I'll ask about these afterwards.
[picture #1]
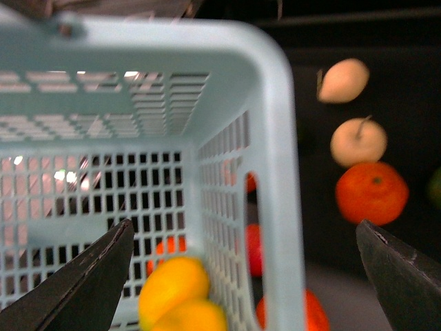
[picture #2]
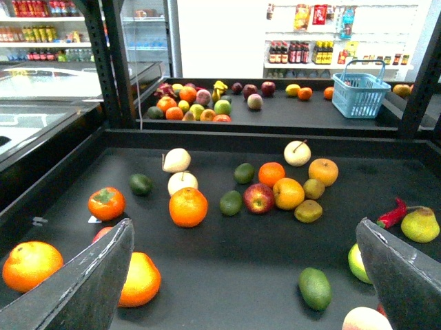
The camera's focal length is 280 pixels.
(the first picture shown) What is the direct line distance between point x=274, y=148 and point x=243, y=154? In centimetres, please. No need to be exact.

4 cm.

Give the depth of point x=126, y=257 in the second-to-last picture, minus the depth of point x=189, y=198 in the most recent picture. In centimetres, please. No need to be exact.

-56 cm.

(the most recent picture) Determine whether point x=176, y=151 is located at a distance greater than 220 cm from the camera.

No.

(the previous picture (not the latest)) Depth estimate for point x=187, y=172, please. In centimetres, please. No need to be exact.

34 cm.

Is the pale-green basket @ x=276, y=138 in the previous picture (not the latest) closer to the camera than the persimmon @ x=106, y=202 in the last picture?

Yes.

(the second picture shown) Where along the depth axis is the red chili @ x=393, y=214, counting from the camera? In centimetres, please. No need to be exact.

69 cm.

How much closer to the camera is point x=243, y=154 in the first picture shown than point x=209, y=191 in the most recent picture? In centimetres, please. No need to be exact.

62 cm.

